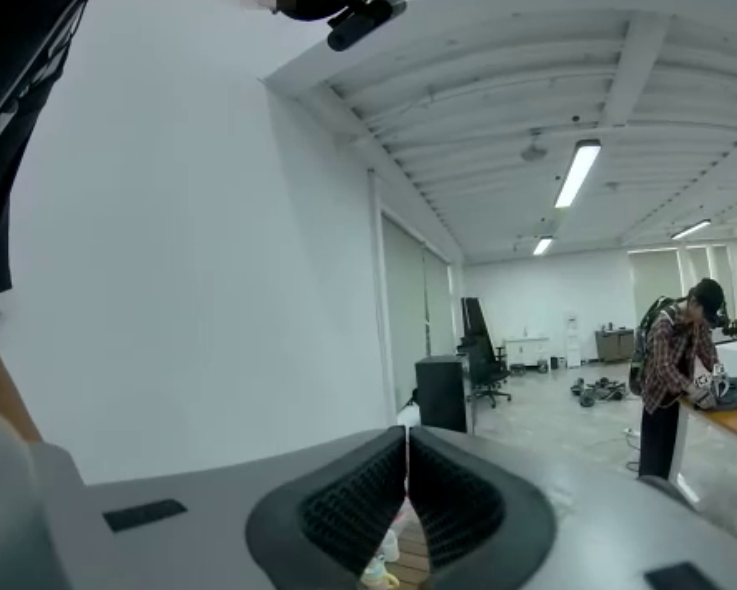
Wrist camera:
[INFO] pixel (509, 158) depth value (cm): 202.6
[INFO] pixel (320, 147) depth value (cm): 147.5
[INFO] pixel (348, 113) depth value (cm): 156.2
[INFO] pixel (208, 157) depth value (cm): 85.4
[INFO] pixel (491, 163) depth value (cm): 214.1
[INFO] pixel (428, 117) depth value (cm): 163.9
